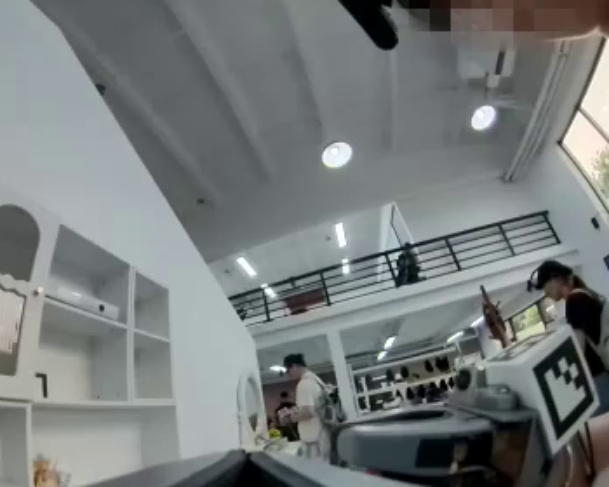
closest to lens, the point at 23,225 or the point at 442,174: the point at 23,225
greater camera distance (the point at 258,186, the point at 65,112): the point at 258,186
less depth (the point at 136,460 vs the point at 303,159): the point at 136,460
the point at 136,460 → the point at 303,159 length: 6.12 m
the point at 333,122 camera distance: 5.65 m
